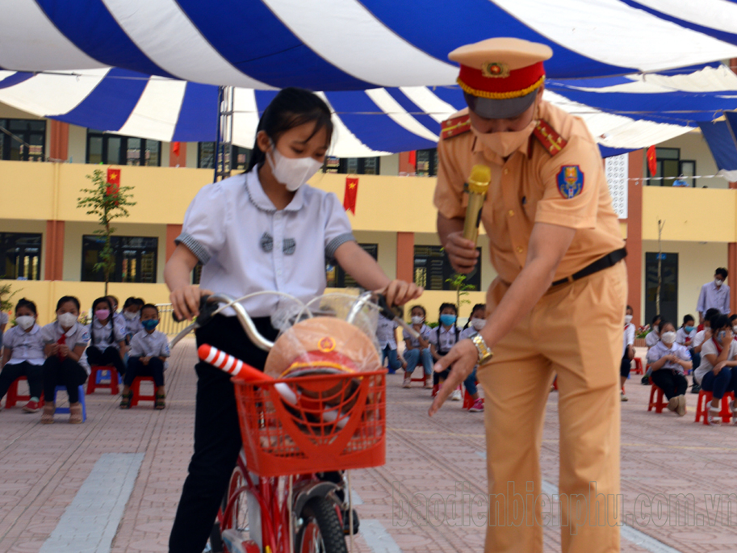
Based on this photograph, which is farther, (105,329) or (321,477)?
(105,329)

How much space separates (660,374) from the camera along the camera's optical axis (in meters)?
9.52

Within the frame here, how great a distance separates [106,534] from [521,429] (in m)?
2.22

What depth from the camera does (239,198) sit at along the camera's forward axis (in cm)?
268

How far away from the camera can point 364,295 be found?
7.87 feet

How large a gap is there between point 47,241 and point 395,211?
9.15 meters

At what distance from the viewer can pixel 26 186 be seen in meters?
21.7

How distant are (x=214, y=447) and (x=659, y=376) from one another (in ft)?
25.9

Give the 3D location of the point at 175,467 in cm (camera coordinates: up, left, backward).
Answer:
(-129, 131, -581)

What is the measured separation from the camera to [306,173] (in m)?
2.59

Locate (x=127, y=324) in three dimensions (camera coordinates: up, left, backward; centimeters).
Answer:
(-58, 293, -1045)

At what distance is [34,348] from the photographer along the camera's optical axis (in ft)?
27.7

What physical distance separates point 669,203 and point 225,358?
79.2 feet

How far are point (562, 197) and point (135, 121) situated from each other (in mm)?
10647

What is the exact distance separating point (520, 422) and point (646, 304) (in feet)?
78.2

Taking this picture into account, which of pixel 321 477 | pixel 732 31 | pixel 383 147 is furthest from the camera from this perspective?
pixel 383 147

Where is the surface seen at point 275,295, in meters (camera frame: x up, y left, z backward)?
(-0.06, 0.28, -2.55)

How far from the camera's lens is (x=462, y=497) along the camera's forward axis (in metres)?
4.93

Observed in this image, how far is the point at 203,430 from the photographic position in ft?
8.58

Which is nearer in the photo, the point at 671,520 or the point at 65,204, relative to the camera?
the point at 671,520

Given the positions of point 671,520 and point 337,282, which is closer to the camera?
point 671,520

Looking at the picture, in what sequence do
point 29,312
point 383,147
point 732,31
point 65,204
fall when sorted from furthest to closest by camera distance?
point 65,204, point 383,147, point 29,312, point 732,31

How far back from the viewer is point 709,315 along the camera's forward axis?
30.9 ft
